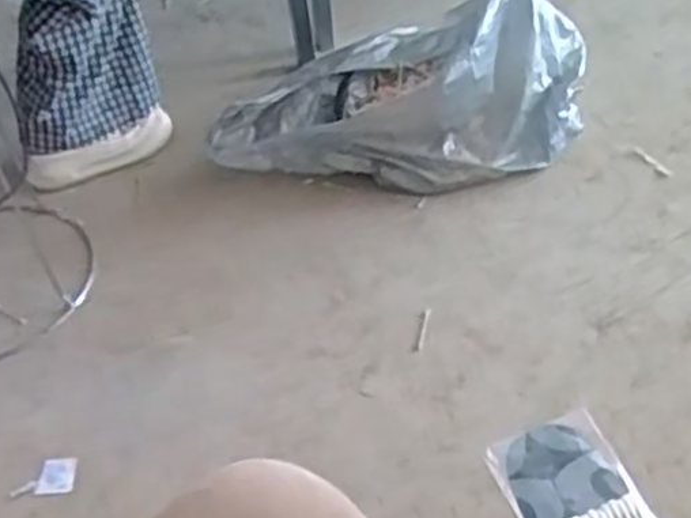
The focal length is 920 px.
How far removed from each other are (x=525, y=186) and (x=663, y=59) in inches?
17.63

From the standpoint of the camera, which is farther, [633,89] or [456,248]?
[633,89]

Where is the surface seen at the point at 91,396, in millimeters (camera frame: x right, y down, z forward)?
(-338, 184, 1239)

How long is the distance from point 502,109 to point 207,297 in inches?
21.08

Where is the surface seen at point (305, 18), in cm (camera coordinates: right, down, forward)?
(-7.0, -42.8, 168.9)

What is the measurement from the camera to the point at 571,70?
1470 mm

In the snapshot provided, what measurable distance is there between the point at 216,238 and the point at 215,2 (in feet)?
2.194

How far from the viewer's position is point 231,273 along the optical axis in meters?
1.384

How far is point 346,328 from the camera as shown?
1.270 meters

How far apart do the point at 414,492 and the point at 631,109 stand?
852 millimetres

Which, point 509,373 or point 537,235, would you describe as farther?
point 537,235

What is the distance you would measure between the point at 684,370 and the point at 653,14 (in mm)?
881

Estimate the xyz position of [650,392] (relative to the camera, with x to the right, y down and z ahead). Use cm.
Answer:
(38.7, 16.8, 113.7)

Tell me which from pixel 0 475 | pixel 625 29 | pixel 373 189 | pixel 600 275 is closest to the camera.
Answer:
pixel 0 475

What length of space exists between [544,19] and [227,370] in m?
0.721

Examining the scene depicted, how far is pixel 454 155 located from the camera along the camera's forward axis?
4.707 ft

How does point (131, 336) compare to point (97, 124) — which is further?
point (97, 124)

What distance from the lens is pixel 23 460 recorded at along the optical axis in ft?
3.782

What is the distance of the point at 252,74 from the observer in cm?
176.4

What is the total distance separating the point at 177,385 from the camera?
1244mm

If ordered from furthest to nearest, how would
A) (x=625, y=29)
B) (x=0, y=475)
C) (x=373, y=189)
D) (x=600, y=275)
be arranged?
(x=625, y=29)
(x=373, y=189)
(x=600, y=275)
(x=0, y=475)

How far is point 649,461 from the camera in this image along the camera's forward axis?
106.1 centimetres

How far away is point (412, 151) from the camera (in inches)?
56.72
